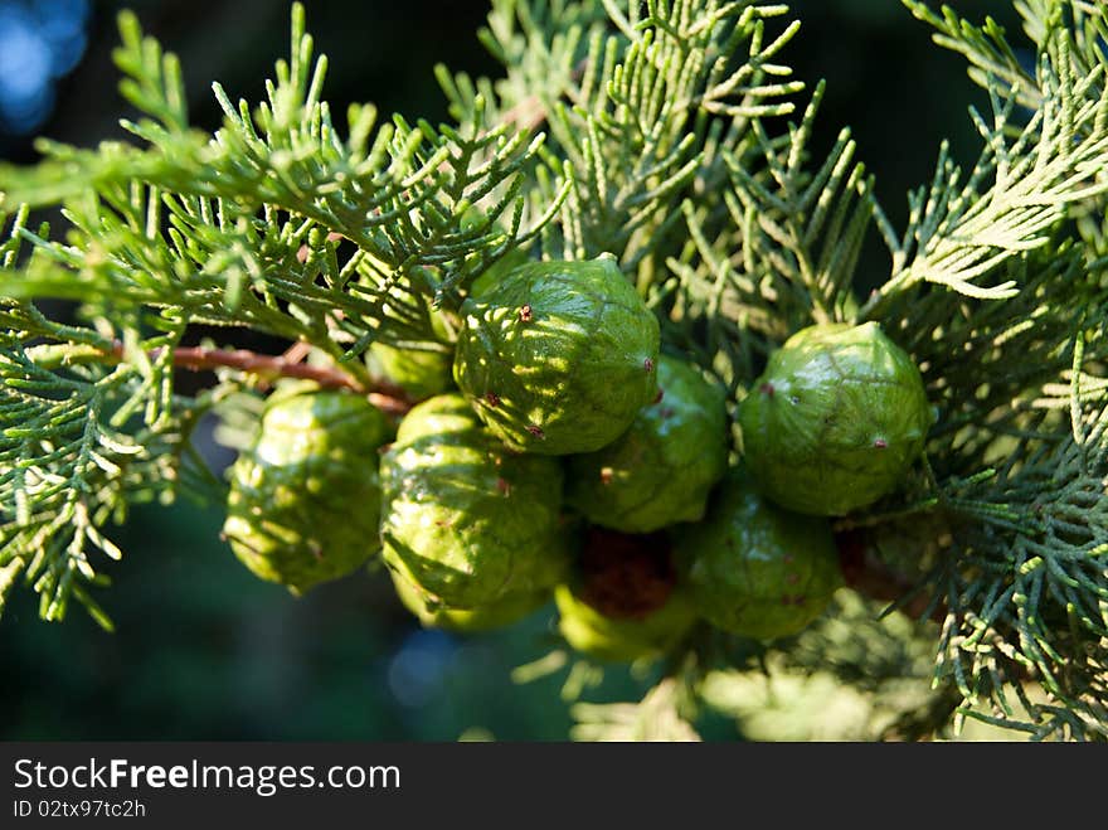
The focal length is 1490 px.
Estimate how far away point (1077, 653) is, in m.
0.20
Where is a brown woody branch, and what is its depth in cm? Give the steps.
Pixel: (280, 369)
Opposite edges: (116, 341), (411, 402)
Size in the image = √((411 − 116)² + (402 − 341)²) = 301 px
True size ≈ 4.3 cm
Depth = focal length × true size / size in the image = 1490 × 4.3 / 301 = 21.3 cm
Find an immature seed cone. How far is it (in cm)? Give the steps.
Pixel: (470, 510)
Opposite edges: (402, 422), (535, 591)
Size in the image = √((535 − 402)² + (591 − 422)²) = 215 px
True size ≈ 2.9 cm
Depth = focal length × true size / size in the image = 1490 × 2.9 / 215 = 20.1 cm
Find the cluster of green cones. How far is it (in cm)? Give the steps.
Pixel: (582, 472)
Opposite edges: (234, 488), (919, 452)
Size in the image = √((919 − 234)² + (488 − 452)²) = 686 px
True size ≈ 9.3 cm
Depth = focal length × true size / size in the image = 1490 × 9.3 / 686 = 20.2 cm
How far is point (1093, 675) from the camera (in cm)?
20.1
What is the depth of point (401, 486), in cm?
19.8
